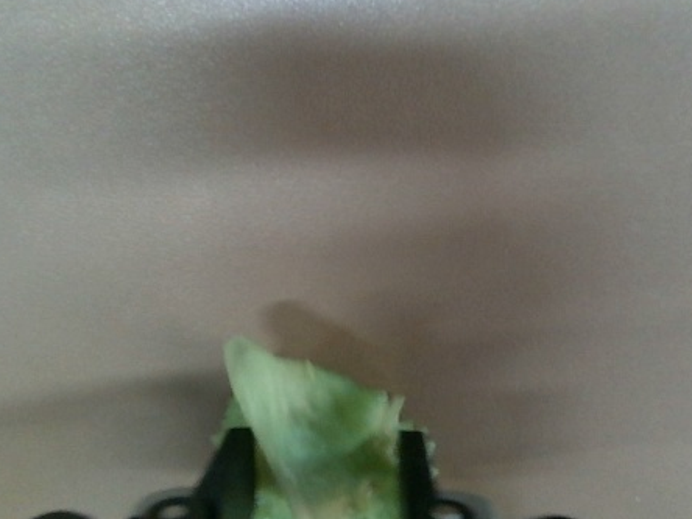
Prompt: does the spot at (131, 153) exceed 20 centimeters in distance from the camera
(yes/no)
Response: No.

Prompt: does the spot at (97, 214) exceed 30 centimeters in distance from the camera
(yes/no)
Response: No.

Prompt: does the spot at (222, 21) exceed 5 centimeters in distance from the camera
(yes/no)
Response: Yes.

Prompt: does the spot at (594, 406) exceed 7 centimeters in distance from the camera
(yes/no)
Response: Yes.

